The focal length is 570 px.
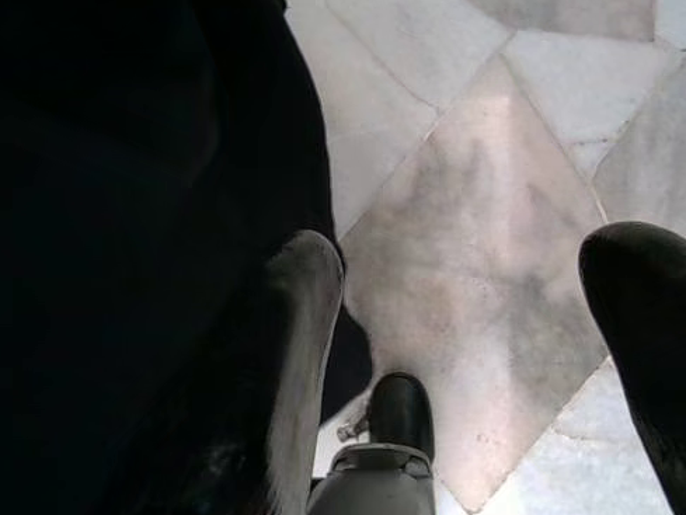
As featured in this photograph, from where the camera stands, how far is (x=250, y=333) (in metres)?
0.066

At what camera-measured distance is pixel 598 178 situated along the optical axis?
62.3cm

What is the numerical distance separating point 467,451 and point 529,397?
89mm

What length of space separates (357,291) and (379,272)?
1.31 inches

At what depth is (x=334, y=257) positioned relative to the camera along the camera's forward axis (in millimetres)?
101

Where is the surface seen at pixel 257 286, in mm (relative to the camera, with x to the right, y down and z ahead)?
(-11, 4, 74)

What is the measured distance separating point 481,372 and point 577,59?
14.82 inches

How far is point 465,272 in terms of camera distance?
0.634 m

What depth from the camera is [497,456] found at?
0.610 meters

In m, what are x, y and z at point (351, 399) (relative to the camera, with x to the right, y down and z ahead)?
(0.010, 0.161, 0.644)

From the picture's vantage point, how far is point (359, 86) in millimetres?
677

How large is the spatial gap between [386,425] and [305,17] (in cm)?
49.1

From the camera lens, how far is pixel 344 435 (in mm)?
637

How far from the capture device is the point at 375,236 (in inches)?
25.81

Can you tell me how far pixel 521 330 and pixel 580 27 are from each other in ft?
1.179

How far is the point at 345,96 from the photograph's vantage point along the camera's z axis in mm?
679

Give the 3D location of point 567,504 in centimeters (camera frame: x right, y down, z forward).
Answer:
(24.0, 26.4, 59.5)

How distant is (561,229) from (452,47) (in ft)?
0.823
